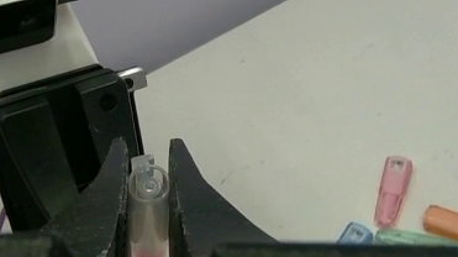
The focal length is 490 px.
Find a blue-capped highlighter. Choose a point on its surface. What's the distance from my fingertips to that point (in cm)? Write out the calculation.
Where the fingertips would meet: at (153, 136), depth ≈ 14.9 cm
Blue-capped highlighter: at (354, 234), depth ≈ 49.6 cm
Forward = object depth - fingertip depth = 49.6 - 14.9 = 34.7 cm
Right of the fingertips ≈ 20.4 cm
Down from the fingertips ≈ 14.2 cm
Distance = sqrt(forward^2 + right^2 + down^2) = sqrt(34.7^2 + 20.4^2 + 14.2^2) = 42.7 cm
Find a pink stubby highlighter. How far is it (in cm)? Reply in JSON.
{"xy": [396, 176], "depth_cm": 51.9}
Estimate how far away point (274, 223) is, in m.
0.549
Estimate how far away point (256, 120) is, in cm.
66.3
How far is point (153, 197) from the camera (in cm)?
11.1
